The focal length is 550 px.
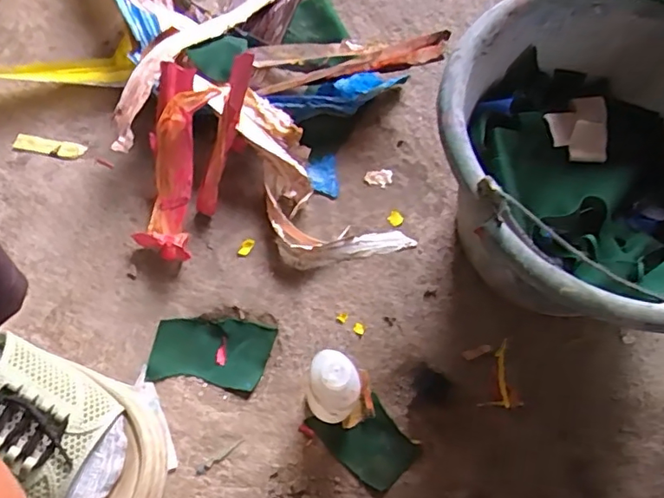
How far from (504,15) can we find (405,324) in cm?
24.7

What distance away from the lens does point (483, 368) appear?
1.463 feet

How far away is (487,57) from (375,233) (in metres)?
0.171

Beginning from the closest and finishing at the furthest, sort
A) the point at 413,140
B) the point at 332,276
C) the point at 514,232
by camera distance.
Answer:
the point at 514,232 < the point at 332,276 < the point at 413,140

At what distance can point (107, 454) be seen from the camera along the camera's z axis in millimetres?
367

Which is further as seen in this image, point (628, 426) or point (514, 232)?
point (628, 426)

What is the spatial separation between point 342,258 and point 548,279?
199 mm

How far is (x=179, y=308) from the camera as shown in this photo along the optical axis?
1.497 feet

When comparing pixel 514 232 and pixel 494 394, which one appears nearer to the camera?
pixel 514 232

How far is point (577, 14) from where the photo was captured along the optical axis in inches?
16.51

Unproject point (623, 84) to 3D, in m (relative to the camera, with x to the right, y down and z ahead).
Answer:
(0.238, -0.134, 0.452)

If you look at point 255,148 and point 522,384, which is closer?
point 522,384

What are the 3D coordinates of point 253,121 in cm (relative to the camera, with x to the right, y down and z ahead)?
(-6.9, -11.3, 48.9)

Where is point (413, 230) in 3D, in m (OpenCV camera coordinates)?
(0.074, -0.017, 0.496)

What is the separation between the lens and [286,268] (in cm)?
47.7

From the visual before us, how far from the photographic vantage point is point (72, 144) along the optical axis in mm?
509

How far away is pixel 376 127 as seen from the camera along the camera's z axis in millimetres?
540

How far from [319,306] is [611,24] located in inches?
12.41

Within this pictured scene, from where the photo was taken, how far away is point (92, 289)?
46.0 cm

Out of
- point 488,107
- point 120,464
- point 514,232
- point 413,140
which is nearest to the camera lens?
point 514,232

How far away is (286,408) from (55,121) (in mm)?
344

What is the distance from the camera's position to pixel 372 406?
1.398ft

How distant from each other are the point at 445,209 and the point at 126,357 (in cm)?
30.2
